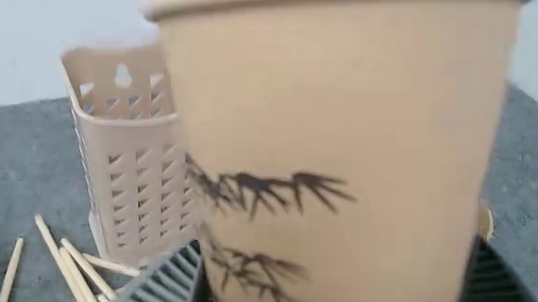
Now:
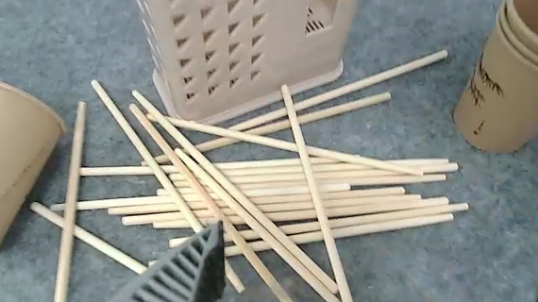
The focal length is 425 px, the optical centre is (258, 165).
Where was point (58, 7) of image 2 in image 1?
[6, 142]
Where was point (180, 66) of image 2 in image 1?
[115, 224]
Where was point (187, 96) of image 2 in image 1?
[119, 245]
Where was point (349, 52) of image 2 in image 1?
hidden
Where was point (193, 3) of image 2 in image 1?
[131, 182]
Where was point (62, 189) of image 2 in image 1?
out of view
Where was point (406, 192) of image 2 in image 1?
out of view
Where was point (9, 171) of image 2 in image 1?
out of view
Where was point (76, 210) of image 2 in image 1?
out of view
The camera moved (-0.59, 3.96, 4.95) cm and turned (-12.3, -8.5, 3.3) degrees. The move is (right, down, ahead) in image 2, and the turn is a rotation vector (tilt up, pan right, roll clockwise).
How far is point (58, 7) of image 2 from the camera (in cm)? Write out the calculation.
Match in image 1: (6, 142)
Lens distortion: small
With the camera's turn undone = (6, 142) rotated by (12.3, 8.5, -3.3) degrees = (75, 65)
Shift in y = 65 − 7 = 58 px
Pixels from centre = 65 − 165 = -100 px
Depth = (focal length × move down − pixels from centre × move ahead) / shift = (425 × 3.96 − (-100) × 4.95) / 58 = (1683 − (-495)) / 58 = 2178 / 58 = 37.6 cm
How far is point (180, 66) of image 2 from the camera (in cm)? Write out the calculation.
Match in image 1: (115, 224)
Lens distortion: small
With the camera's turn undone = (115, 224) rotated by (12.3, 8.5, -3.3) degrees = (184, 138)
Shift in y = 138 − 66 = 72 px
Pixels from centre = 138 − 165 = -27 px
Depth = (focal length × move down − pixels from centre × move ahead) / shift = (425 × 3.96 − (-27) × 4.95) / 72 = (1683 − (-133.65)) / 72 = 1816.65 / 72 = 25.2 cm
